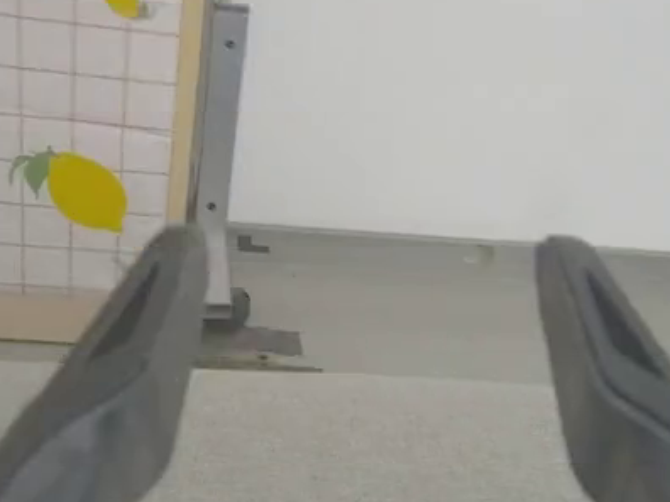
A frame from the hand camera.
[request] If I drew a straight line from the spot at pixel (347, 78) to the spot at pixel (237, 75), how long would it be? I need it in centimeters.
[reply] 13.8 centimeters.
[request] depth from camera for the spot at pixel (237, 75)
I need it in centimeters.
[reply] 99.1 centimeters.
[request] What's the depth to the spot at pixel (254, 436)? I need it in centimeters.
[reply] 39.3 centimeters.
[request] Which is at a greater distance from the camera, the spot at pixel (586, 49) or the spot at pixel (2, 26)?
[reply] The spot at pixel (586, 49).
